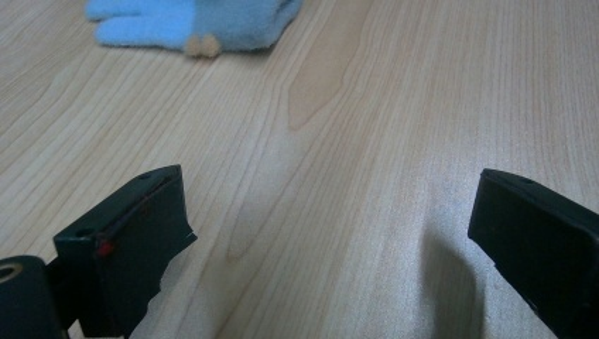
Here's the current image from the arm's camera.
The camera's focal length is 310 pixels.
How far is pixel <335, 26> beyond pixel <230, 233> as seen from the camera (millimeters)? Number only.
=> 58
Estimate the camera's range to pixel <158, 47>. Report lengths in millimeters. Number only.
=> 167
Of pixel <421, 93> and pixel <537, 297>, which one is farther from the camera?
=> pixel <421, 93>
